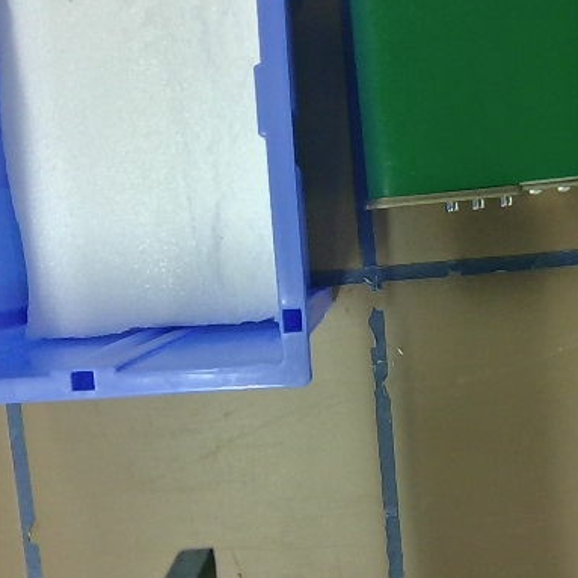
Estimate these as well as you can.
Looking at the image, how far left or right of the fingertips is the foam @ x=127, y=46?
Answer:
The left/right gap between the gripper fingers and the foam @ x=127, y=46 measures 0.153 meters to the left.
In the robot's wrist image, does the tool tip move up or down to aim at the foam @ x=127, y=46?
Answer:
Aiming the end effector at the foam @ x=127, y=46 requires, in the camera image, a move up.
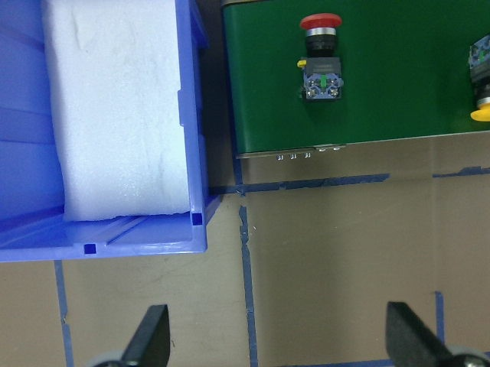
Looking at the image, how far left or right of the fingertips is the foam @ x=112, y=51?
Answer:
The left/right gap between the gripper fingers and the foam @ x=112, y=51 measures 0.165 meters to the left.
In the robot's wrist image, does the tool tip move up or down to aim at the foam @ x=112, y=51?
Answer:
Aiming the end effector at the foam @ x=112, y=51 requires, in the camera image, a move up.
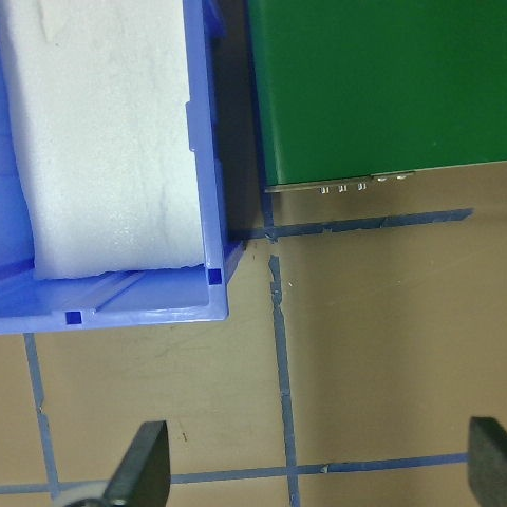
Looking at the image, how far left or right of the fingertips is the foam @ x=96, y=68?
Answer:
The left/right gap between the gripper fingers and the foam @ x=96, y=68 measures 0.161 meters to the left.
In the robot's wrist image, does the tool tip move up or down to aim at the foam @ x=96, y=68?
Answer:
Aiming the end effector at the foam @ x=96, y=68 requires, in the camera image, a move up.
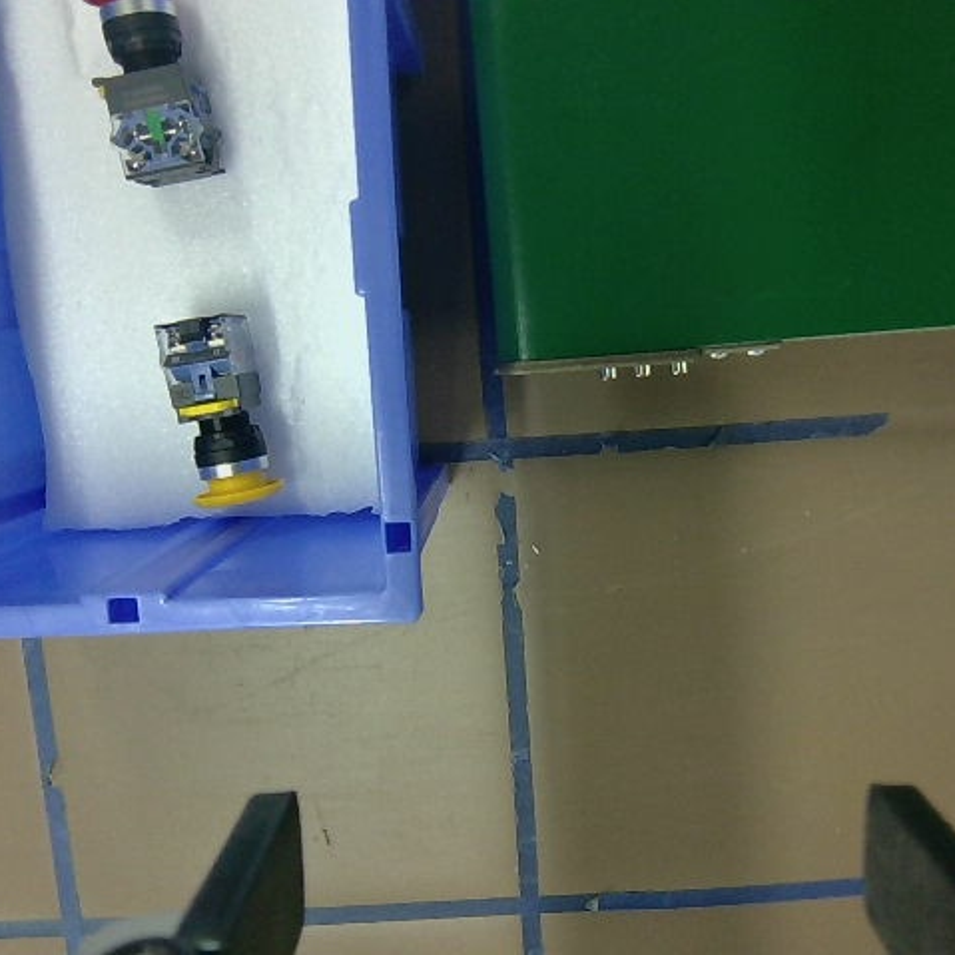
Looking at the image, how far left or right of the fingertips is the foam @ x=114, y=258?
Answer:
The left/right gap between the gripper fingers and the foam @ x=114, y=258 measures 0.183 meters to the left.
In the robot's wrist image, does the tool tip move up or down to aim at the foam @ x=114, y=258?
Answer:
Aiming the end effector at the foam @ x=114, y=258 requires, in the camera image, a move up.
